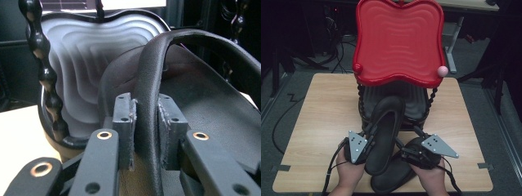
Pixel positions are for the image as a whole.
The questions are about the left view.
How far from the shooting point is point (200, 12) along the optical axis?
1446 millimetres

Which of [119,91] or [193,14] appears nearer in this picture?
[119,91]

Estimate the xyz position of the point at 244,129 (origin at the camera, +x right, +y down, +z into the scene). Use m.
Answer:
(0.126, 0.035, 0.199)

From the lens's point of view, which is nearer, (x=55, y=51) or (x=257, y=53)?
(x=55, y=51)

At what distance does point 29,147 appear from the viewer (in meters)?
0.337

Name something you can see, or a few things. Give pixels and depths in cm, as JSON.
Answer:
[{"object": "shoe", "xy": [205, 94], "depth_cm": 22.0}]

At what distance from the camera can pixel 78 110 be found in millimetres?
224

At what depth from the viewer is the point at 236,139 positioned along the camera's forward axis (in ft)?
0.618

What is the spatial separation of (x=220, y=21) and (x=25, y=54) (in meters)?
1.645

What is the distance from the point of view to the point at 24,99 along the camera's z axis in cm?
168.4

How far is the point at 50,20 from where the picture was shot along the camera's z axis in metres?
0.324

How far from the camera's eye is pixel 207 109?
21.0 centimetres

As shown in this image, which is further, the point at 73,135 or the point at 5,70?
the point at 5,70

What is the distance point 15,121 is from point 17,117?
2.0 cm

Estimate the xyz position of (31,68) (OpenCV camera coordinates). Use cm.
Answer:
(-87.9, -26.4, 153.3)

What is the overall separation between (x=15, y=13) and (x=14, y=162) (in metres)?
1.581

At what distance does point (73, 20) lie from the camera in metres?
0.339

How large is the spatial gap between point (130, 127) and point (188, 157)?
27 mm
